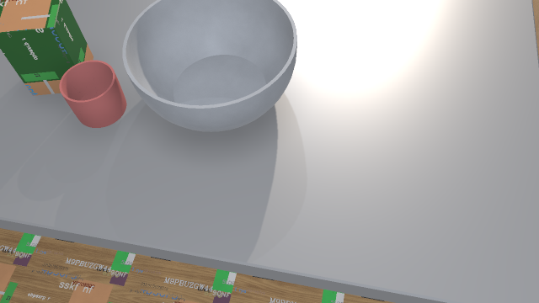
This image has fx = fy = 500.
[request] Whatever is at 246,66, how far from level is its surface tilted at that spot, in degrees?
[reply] 0°
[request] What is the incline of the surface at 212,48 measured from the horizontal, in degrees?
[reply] 44°
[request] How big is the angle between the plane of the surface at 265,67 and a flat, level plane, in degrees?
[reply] 44°
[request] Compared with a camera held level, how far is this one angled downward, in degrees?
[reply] 57°
